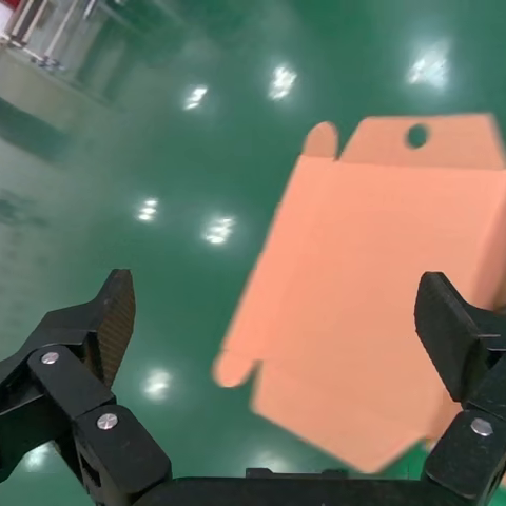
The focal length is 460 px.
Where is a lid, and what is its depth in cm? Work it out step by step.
Position in the image: (392, 285)
Endpoints: (312, 444), (444, 116)
Size in pixels = √((444 − 312)² + (444 − 116)²) = 354 px
Actual size ≈ 34.9 cm
Distance = focal length × actual size / size in pixels = 460 × 34.9 / 354 = 45.4 cm
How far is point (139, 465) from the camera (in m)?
0.077
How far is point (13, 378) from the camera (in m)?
0.105
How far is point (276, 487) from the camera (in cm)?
7.0
